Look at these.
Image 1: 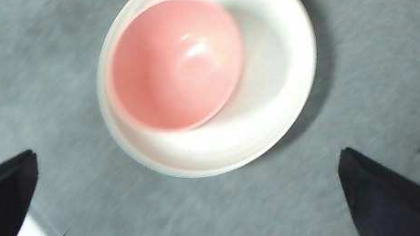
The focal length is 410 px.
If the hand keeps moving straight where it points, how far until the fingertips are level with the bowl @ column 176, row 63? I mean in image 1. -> 256 mm
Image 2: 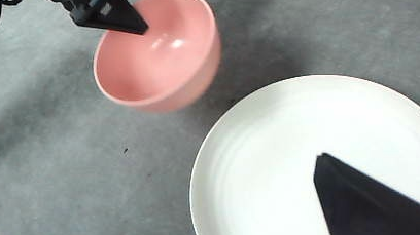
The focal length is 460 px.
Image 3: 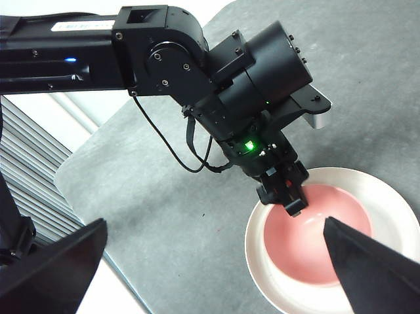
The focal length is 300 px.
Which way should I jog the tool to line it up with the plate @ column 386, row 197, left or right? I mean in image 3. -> right
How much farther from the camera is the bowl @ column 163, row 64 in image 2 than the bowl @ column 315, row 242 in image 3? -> 87 mm
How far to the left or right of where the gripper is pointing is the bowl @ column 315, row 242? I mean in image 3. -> right 125 mm
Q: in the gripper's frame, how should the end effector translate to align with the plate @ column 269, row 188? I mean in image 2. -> right 104 mm / down 169 mm
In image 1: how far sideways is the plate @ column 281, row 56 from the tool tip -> right 80 mm
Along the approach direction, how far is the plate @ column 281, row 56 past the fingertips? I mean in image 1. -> 226 mm
